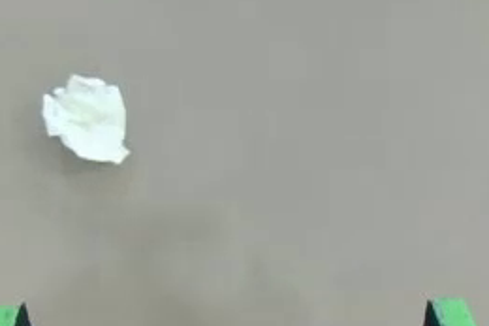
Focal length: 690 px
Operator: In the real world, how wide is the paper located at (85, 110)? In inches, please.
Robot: About 1.9 in.
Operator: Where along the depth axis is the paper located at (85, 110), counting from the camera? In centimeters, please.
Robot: About 40.0 cm.
